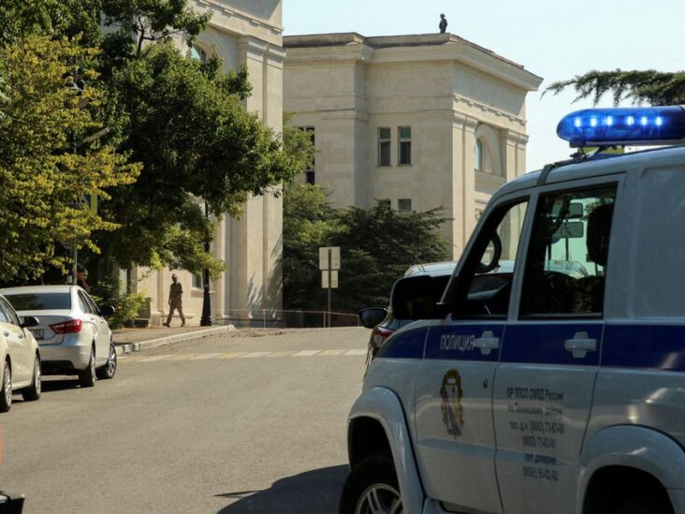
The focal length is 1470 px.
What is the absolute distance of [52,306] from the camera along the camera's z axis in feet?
73.9

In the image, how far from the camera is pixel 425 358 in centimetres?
663

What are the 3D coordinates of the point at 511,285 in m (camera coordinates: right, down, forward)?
(0.71, 0.12, 6.19)

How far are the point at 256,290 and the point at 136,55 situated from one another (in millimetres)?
27847

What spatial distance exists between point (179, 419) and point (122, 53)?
22.3m

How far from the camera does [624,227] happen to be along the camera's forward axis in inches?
208

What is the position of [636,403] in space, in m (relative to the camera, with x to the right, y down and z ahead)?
(0.98, 0.49, 4.91)

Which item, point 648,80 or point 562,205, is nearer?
point 562,205

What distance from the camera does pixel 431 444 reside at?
645 cm

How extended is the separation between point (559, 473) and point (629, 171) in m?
1.13

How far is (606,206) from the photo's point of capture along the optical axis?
547 centimetres

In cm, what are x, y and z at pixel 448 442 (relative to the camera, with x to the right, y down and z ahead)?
(45, 79, 628)

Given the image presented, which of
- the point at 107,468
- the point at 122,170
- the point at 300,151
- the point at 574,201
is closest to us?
the point at 574,201

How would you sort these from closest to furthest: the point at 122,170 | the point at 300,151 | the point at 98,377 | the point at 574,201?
the point at 574,201 < the point at 98,377 < the point at 122,170 < the point at 300,151

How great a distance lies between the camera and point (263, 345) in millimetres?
36908

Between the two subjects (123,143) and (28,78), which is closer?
(28,78)

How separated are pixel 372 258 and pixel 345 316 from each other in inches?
111

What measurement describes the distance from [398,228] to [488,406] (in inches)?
2438

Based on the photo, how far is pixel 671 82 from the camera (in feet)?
47.0

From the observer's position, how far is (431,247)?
68685mm

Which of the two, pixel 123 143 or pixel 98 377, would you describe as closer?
pixel 98 377

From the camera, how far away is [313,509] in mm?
9969

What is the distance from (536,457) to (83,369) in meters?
17.4
